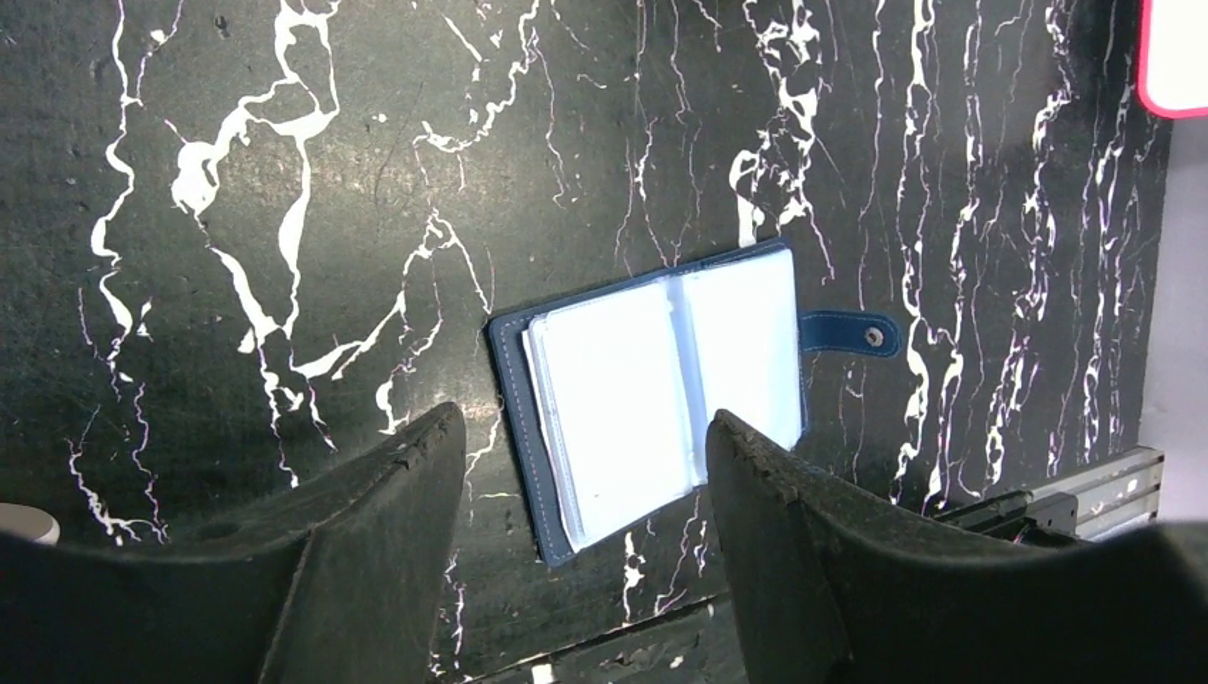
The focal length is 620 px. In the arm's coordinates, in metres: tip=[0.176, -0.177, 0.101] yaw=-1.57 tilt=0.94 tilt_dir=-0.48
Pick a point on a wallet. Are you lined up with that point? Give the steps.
Wallet: at (673, 345)
Where the gripper would land if lowered vertically: (456, 379)
Gap right in the picture ≈ 0.090 m
Gap up in the picture ≈ 0.010 m
Picture right, in the arm's axes = (cos(yaw), sin(yaw)) = (cos(-1.57), sin(-1.57)) = (0.001, -1.000)
Picture up, in the arm's axes = (-sin(yaw), cos(yaw)) = (1.000, 0.001)
Move = gap right * picture right + gap up * picture up = 0.090 * (0.001, -1.000) + 0.010 * (1.000, 0.001) = (0.010, -0.090) m
Target = tip + move = (0.176, -0.177) + (0.010, -0.090) = (0.186, -0.267) m
Length of the move = sqrt(0.010^2 + (-0.090)^2) = 0.091 m
Lined up (within 0.02 m)? 0.091 >= 0.02, so no
